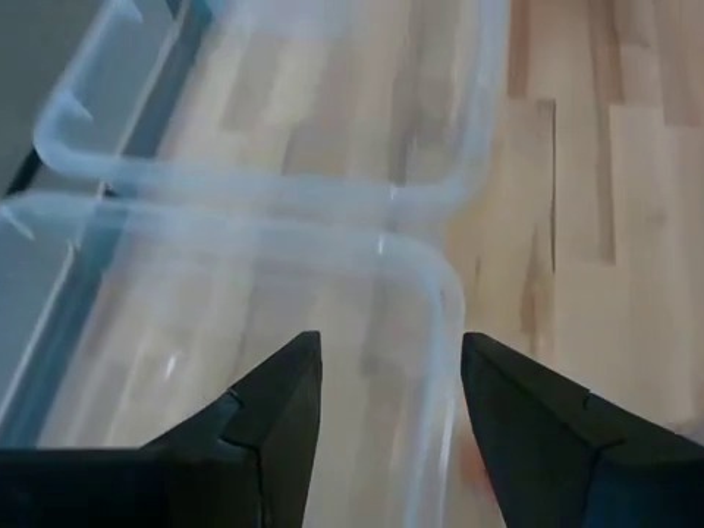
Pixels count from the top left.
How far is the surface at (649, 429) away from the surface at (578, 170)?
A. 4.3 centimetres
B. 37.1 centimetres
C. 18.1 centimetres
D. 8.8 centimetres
B
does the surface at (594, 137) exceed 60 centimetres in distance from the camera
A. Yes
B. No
B
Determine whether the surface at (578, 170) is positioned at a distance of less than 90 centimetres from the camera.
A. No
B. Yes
B
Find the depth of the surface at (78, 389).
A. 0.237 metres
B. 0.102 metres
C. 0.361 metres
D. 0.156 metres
C
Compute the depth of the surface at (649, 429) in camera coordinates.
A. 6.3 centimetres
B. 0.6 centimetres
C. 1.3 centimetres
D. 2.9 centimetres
A
